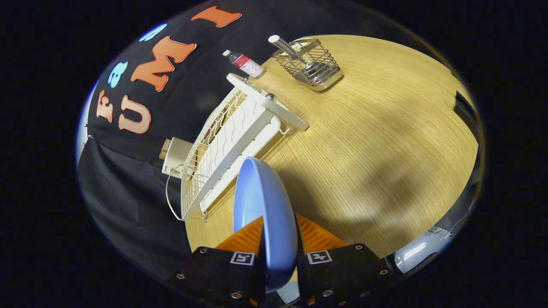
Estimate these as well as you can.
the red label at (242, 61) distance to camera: 34.7 centimetres.
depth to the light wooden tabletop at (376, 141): 12.3 centimetres.
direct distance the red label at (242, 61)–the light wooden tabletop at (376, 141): 47.5 centimetres.
